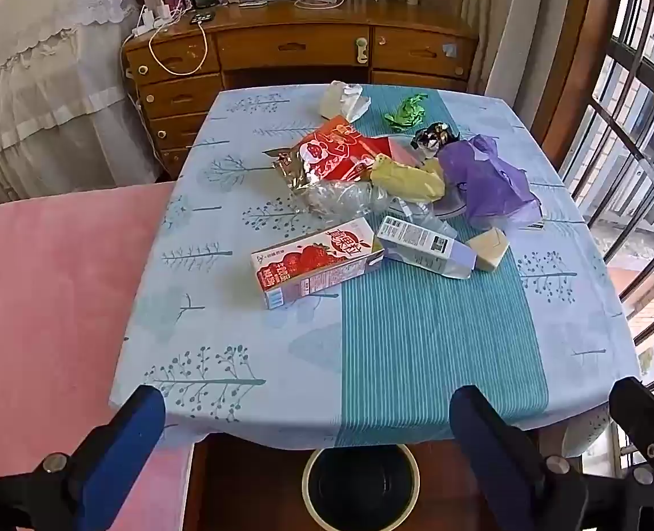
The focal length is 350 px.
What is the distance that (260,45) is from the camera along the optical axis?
37.52 inches

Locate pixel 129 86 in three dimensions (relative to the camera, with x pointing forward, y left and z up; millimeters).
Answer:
(1084, 748, 718)

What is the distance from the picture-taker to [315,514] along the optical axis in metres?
0.564

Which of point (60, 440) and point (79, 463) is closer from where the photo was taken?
point (79, 463)

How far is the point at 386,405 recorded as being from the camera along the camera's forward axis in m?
0.311

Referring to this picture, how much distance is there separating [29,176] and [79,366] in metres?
1.278

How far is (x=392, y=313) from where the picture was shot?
1.212 ft

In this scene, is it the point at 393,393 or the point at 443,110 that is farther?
the point at 443,110

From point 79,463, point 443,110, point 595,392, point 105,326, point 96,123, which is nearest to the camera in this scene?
point 79,463

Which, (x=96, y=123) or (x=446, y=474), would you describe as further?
(x=96, y=123)

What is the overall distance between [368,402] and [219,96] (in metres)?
0.672

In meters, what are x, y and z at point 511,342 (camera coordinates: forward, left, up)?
(0.348, -0.207, -0.082)

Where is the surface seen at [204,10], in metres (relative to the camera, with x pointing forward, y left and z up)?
(1.068, 0.463, 1.033)

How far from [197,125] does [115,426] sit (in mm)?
1335

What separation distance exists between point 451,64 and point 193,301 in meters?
1.073

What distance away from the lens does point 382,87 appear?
68.6cm

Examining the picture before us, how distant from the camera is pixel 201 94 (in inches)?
42.94

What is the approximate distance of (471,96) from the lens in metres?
0.687

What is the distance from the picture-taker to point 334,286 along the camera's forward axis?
0.391m

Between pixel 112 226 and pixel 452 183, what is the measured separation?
635 millimetres

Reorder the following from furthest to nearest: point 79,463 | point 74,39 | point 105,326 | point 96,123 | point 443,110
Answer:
point 96,123, point 74,39, point 443,110, point 105,326, point 79,463

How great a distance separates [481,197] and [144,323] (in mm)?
432

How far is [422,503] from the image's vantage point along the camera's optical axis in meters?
0.767
